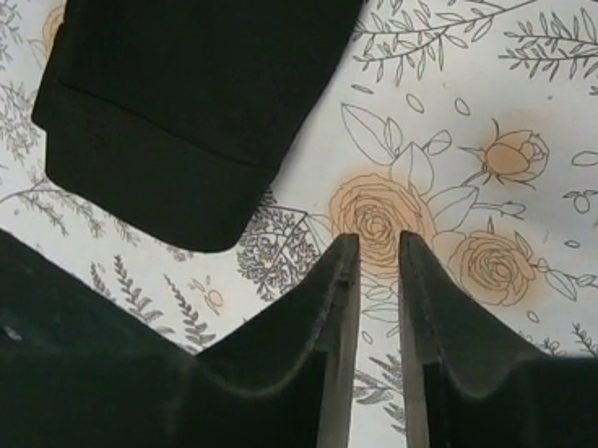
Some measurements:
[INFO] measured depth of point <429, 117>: 19 cm
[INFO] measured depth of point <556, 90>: 17 cm
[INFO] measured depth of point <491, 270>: 20 cm
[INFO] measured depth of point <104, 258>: 31 cm
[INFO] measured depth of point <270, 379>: 7 cm
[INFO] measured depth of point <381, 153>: 21 cm
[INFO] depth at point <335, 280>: 11 cm
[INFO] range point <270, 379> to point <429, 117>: 14 cm
